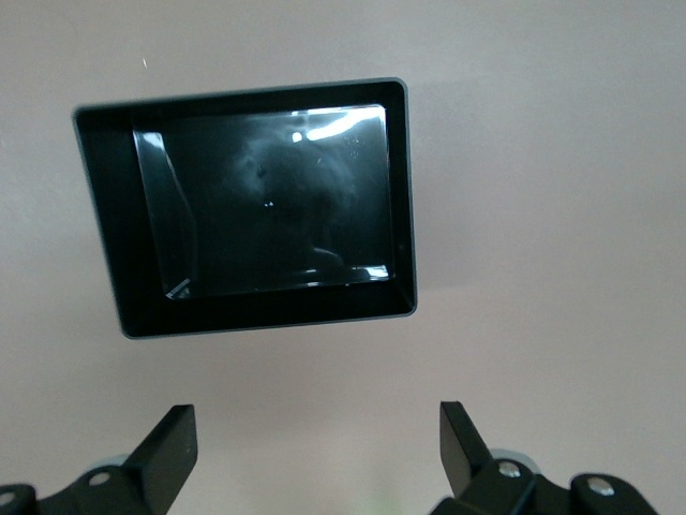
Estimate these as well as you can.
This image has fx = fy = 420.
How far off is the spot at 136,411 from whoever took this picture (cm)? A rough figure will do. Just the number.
58
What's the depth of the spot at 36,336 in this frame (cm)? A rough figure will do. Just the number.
55
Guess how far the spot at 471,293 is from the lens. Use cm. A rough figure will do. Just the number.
54
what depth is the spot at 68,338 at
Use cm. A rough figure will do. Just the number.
55
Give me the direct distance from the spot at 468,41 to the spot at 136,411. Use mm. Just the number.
646
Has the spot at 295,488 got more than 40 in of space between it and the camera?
no
